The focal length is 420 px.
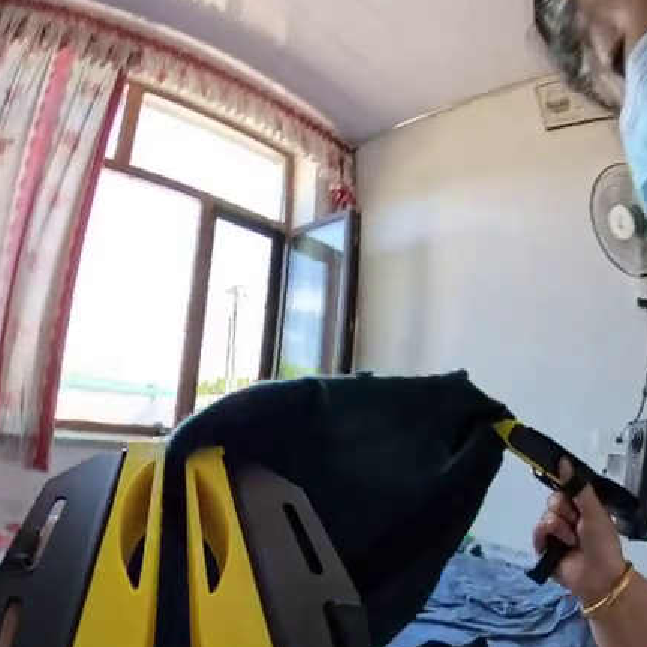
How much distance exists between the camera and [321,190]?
2.823 m

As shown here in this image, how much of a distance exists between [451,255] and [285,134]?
1202mm

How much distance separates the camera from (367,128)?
2837 millimetres

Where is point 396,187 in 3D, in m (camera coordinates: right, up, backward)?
(0.482, 0.853, -2.713)

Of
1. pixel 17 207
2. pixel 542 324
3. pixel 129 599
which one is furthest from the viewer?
pixel 542 324

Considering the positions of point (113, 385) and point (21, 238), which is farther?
point (113, 385)

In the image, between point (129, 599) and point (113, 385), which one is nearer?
point (129, 599)

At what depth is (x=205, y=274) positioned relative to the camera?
2441 millimetres

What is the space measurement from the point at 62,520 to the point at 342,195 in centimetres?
293.9

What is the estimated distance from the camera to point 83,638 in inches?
1.84

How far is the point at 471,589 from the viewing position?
1048 mm

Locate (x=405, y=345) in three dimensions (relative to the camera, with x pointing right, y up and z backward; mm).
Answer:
(456, -107, -2413)

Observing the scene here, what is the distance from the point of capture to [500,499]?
1.804 meters

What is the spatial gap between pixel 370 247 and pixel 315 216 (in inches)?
15.98

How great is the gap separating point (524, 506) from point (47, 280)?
237.7 cm

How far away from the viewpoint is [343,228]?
9.066 ft

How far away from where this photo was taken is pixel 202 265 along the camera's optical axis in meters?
2.427

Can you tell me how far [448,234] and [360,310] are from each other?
703mm

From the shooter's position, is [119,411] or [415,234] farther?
[415,234]

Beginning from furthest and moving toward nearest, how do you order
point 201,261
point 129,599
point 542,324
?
point 201,261 → point 542,324 → point 129,599

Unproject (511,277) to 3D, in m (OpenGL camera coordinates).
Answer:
(0.941, 0.260, -2.107)

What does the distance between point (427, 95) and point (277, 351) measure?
186.9cm

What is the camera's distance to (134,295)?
2.117 metres
